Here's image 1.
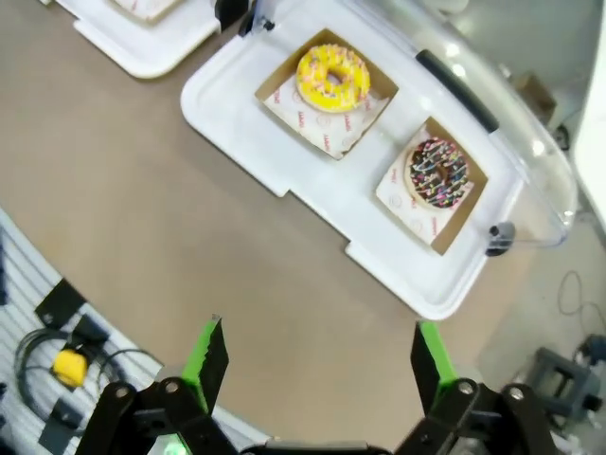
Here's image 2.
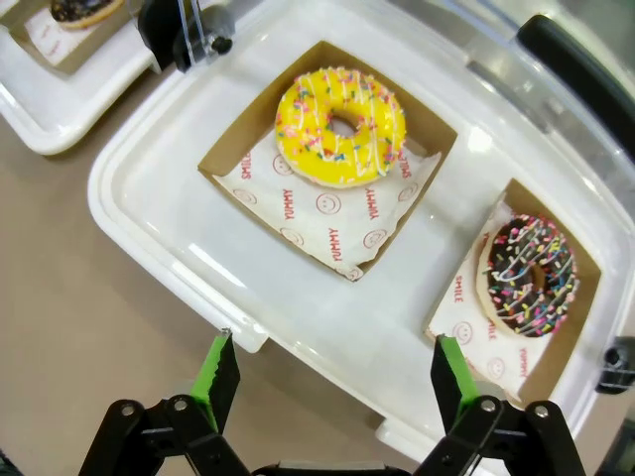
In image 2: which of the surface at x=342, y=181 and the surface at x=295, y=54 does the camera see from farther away That's the surface at x=295, y=54.
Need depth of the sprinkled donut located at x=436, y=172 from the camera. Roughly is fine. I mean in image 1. About 0.43 m.
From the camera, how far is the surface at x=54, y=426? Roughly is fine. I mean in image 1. Somewhere near 0.45 m.
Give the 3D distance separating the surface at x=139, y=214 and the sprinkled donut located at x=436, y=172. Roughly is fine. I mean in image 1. About 0.38 m apart.
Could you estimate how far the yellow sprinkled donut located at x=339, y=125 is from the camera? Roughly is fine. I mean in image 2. About 0.26 m.
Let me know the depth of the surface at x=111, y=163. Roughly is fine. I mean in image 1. It's roughly 0.38 m from the lens.
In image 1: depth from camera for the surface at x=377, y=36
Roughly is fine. Roughly 0.44 m.
